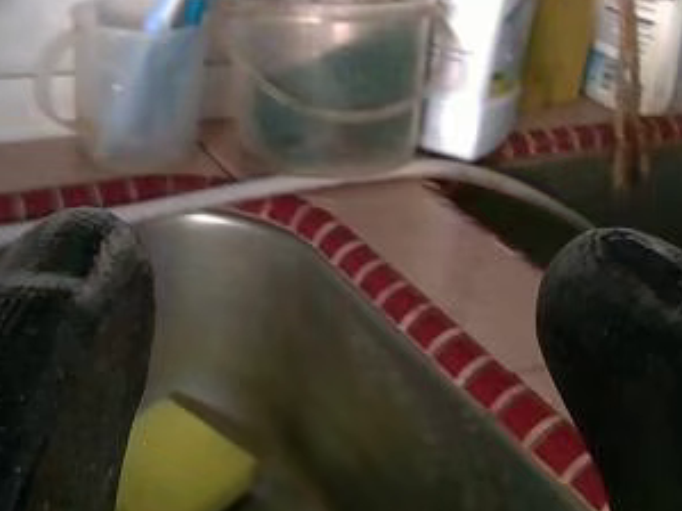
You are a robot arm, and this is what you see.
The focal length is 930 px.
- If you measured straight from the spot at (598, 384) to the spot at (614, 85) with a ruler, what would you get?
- 23.6 inches.
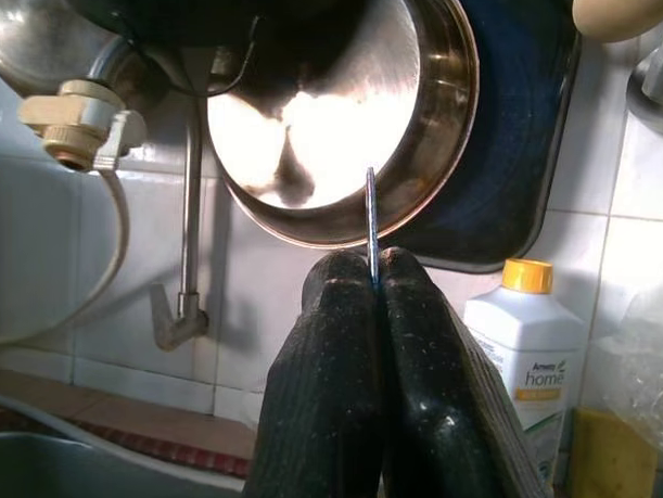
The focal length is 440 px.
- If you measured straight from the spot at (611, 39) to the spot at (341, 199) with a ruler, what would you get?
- 10.0 inches.
